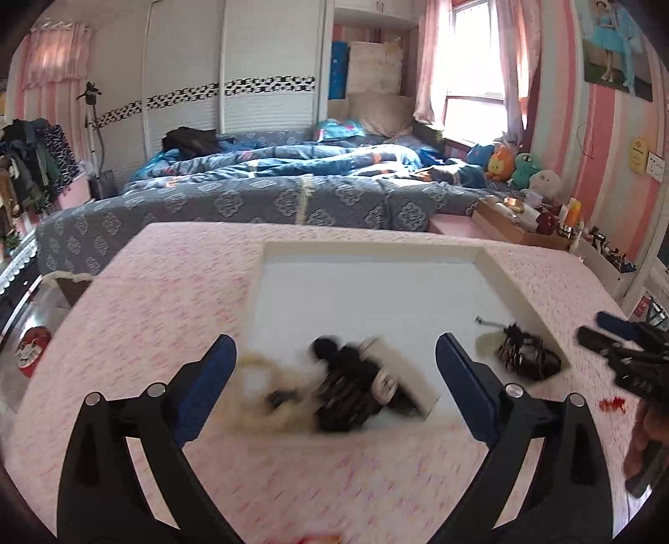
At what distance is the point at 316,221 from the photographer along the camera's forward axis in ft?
2.432

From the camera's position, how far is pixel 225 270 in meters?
0.322

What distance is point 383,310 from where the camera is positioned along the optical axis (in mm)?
284

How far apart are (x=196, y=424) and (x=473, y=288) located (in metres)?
0.357

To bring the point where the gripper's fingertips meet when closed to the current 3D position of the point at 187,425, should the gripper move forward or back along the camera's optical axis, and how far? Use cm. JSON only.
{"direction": "back", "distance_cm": 7.1}

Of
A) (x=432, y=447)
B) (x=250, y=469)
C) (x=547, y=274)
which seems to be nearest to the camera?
(x=250, y=469)

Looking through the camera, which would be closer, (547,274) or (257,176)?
(547,274)

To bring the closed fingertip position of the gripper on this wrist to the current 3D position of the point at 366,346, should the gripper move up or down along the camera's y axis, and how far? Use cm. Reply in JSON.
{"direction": "down", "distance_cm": 2.7}

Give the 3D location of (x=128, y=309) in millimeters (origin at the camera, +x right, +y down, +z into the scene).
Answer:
(-255, 53, 242)

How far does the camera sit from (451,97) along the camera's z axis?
71.36 inches

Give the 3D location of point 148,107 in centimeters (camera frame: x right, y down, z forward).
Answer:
(-202.5, -173.7, 186.2)

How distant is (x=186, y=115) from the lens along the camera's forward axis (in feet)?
6.704

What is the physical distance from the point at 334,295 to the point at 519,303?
0.804 ft

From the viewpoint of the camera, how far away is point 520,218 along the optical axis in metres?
0.588

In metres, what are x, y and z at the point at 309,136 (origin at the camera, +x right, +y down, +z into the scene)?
(-0.233, -1.220, 2.202)

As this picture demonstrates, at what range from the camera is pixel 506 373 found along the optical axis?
0.693ft

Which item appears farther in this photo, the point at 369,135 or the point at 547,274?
the point at 369,135

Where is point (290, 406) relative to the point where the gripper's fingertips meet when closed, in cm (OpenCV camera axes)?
(-3.1, 6.5, 3.4)

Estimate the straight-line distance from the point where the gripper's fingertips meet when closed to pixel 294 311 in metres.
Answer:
0.151

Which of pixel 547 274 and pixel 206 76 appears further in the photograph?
pixel 206 76

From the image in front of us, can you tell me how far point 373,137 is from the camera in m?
2.114

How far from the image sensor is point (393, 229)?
0.763m

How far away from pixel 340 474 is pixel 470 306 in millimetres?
250

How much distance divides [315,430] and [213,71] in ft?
9.581

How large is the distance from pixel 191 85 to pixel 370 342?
294.4 centimetres

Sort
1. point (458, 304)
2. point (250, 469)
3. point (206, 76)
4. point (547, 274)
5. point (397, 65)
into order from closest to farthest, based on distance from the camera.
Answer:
1. point (250, 469)
2. point (458, 304)
3. point (547, 274)
4. point (206, 76)
5. point (397, 65)

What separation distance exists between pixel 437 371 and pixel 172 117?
3.064 m
